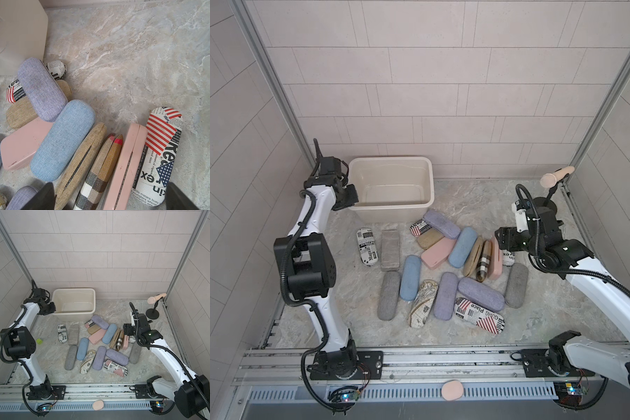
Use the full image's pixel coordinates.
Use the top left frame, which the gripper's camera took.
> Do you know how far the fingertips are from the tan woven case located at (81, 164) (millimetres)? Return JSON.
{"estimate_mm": 150}
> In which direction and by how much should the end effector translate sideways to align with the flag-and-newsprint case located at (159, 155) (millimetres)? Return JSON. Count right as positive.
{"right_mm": 84}
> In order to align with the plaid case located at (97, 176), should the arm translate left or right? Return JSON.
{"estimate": "left"}
